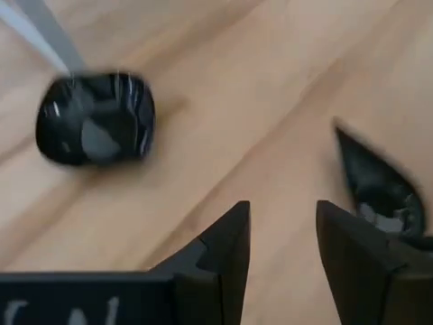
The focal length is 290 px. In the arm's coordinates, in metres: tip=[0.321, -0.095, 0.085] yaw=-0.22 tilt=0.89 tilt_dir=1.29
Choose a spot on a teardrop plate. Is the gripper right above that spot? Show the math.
Teardrop plate: at (378, 184)
Spot straight below the gripper: (263, 269)
Offset right in the image ≈ 0.082 m
Offset up in the image ≈ 0.056 m
Image right, in the arm's axes = (cos(yaw), sin(yaw)) = (cos(-0.22), sin(-0.22)) = (0.976, -0.218)
Image up, in the arm's axes = (-sin(yaw), cos(yaw)) = (0.218, 0.976)
Move = offset right × image right + offset up × image up = 0.082 × (0.976, -0.218) + 0.056 × (0.218, 0.976) = (0.092, 0.037) m
New position = tip + move = (0.321, -0.095) + (0.092, 0.037) = (0.413, -0.058) m
Length of the move = √(0.092² + 0.037²) = 0.099 m
Lined up (within 0.02 m)? 0.099 ≥ 0.02, so no
